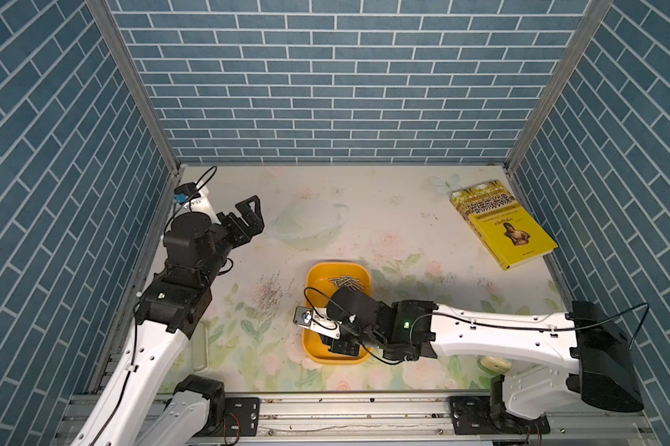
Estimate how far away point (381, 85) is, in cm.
103.5
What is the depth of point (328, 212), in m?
1.10
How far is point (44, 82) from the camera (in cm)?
70.0
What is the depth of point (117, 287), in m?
0.95
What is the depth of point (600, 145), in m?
0.87
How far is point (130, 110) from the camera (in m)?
1.02
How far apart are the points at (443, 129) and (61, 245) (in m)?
1.07
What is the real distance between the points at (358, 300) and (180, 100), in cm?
85.0
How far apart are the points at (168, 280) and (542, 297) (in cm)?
91.1
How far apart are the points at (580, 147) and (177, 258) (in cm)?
100.9
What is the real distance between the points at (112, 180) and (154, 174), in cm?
22.8
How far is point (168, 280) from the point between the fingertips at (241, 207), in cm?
22.5
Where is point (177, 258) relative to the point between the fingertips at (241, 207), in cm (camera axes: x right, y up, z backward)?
-4.0, -6.7, 21.6
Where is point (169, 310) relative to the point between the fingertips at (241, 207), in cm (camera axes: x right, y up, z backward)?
-4.0, -13.4, 24.0
